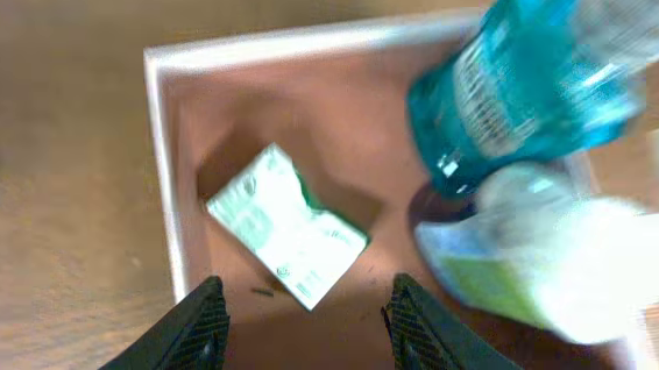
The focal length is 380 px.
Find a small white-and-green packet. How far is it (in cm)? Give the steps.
Location: (285, 225)
Edge pixels: (238, 174), (340, 276)
Apparent size = sqrt((340 - 238)**2 + (276 - 174)**2) = 144 px
True size ~ 8.4 cm
Depth = focal length * true size / apparent size = 380 * 8.4 / 144 = 22.2 cm
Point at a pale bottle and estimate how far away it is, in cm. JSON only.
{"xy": [532, 255], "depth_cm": 15.1}
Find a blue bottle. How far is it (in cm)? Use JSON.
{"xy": [521, 90], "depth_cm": 16.1}
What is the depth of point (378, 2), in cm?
29.6
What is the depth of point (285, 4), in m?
0.285
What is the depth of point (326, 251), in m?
0.218
